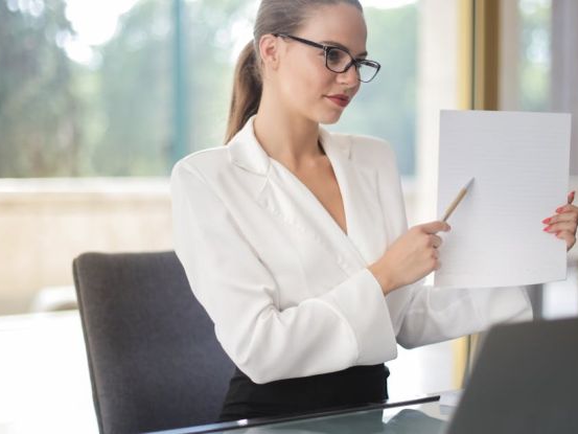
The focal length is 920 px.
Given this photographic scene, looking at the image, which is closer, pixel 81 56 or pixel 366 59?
pixel 366 59

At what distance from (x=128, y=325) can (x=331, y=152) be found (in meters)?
0.50

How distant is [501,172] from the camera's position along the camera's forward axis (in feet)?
4.38

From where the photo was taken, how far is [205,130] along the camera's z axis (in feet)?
17.7

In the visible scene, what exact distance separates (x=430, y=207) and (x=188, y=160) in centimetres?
295

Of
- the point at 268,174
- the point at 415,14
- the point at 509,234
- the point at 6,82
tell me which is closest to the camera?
the point at 509,234

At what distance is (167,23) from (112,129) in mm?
688

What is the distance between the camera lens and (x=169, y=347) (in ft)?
5.23

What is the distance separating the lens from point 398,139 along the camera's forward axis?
5.92 meters

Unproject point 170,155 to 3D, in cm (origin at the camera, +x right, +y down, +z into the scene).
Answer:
(-71, -37, 557)

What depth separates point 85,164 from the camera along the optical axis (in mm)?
4899

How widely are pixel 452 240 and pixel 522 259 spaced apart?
0.11m

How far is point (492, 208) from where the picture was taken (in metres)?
1.36

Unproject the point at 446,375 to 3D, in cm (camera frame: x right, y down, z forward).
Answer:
(60, 60, 345)

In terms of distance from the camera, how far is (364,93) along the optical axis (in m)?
5.64

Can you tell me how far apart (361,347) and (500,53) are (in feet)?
6.57

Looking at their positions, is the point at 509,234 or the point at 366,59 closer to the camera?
the point at 509,234

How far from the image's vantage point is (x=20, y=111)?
4173mm

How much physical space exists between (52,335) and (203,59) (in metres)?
2.56

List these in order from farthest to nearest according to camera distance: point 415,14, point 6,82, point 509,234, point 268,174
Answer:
point 415,14 → point 6,82 → point 268,174 → point 509,234

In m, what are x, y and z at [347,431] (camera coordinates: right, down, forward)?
(0.07, 0.27, 1.15)

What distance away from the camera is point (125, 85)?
5.36 m

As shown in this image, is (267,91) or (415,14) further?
(415,14)
